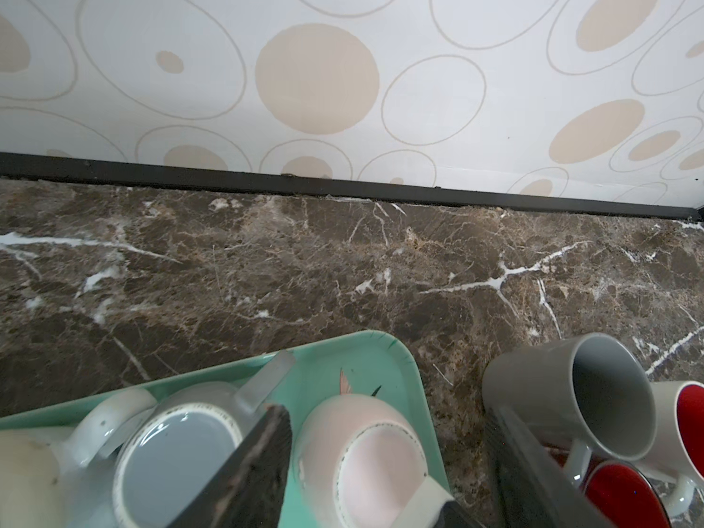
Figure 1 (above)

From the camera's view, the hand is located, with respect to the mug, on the left.
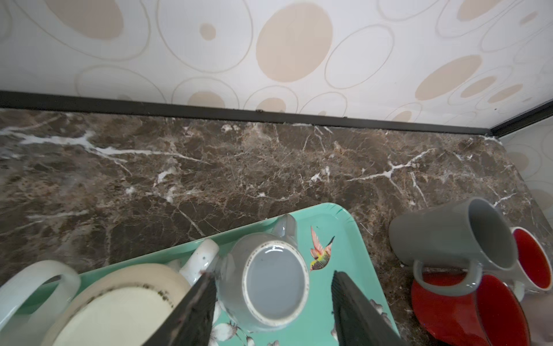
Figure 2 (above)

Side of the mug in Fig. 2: right.
